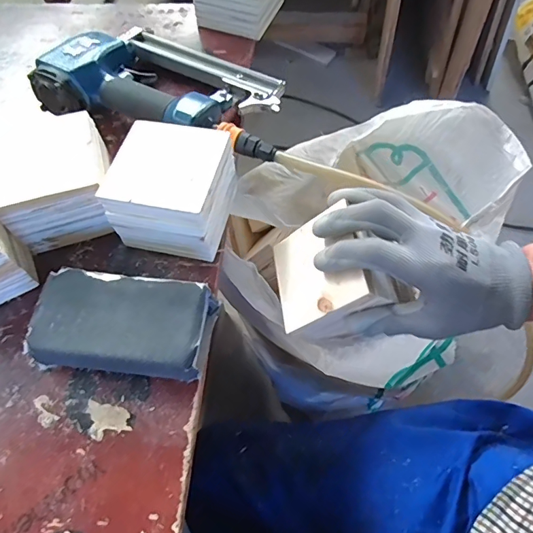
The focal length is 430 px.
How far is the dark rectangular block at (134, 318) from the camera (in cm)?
35.7
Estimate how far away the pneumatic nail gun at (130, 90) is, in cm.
47.1
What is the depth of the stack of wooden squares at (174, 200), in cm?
39.7
